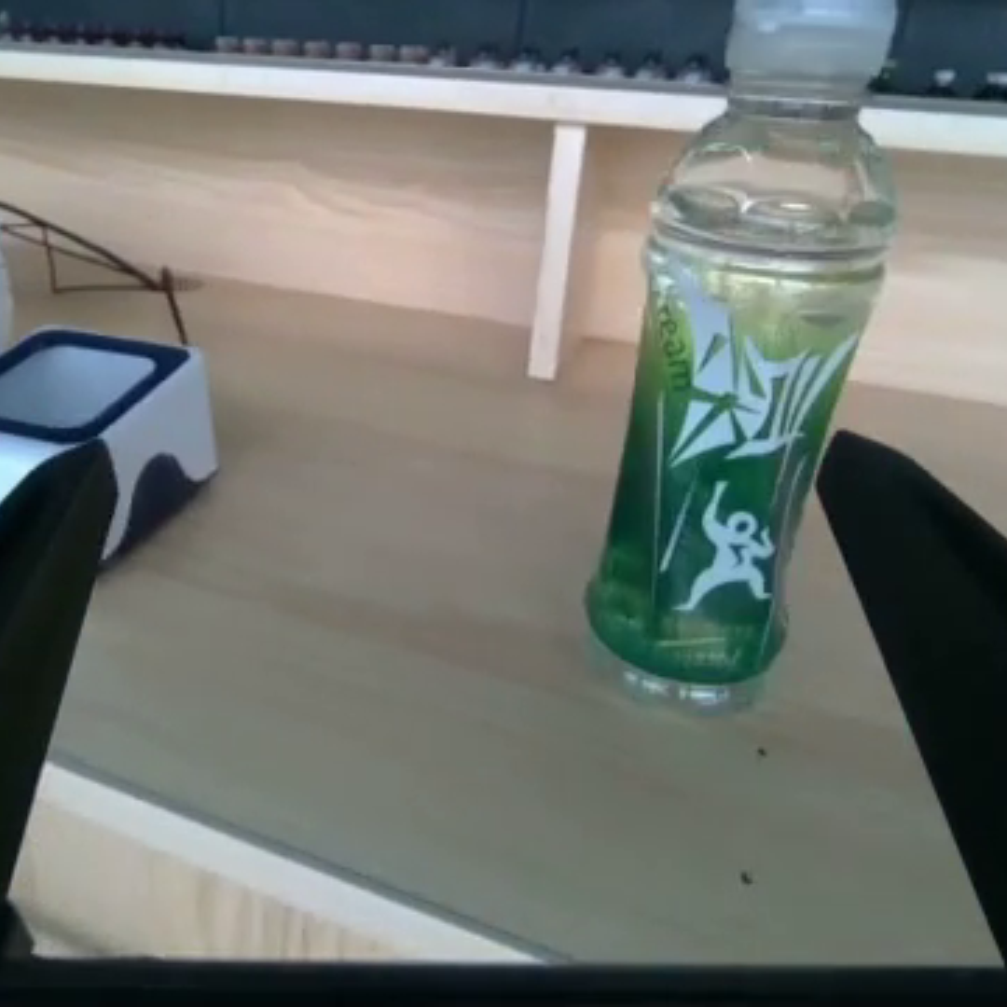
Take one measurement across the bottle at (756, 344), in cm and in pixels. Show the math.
Physical size ≈ 5.7 cm
Edge pixels: (645, 327), (854, 360)
Apparent size = √((854 − 645)² + (360 − 327)²) = 212 px
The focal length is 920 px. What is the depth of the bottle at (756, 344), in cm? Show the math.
Distance = focal length × physical size / apparent size = 920 × 5.7 / 212 = 24.7 cm
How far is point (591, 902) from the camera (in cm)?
24.9
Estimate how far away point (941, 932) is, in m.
0.241
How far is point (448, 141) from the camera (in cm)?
64.2
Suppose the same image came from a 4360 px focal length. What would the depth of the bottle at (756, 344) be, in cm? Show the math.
Distance = focal length × physical size / apparent size = 4360 × 5.7 / 212 = 117.2 cm
